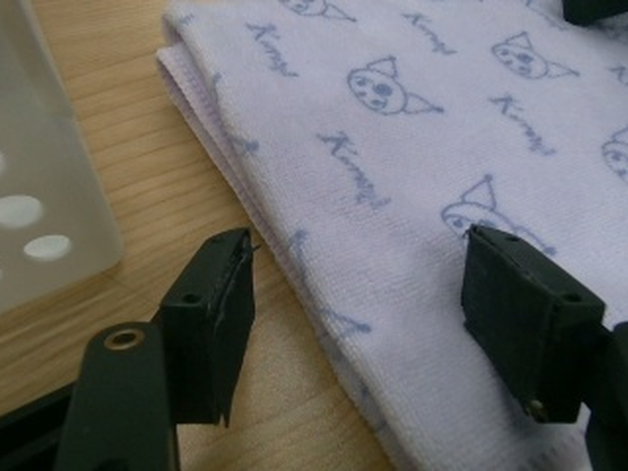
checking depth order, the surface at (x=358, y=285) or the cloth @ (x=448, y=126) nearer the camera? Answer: surface at (x=358, y=285)
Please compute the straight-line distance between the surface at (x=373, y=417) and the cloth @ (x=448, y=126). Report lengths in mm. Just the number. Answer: 77
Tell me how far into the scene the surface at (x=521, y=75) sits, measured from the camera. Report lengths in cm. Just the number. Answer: 13.8
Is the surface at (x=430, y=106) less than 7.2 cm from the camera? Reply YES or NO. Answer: NO
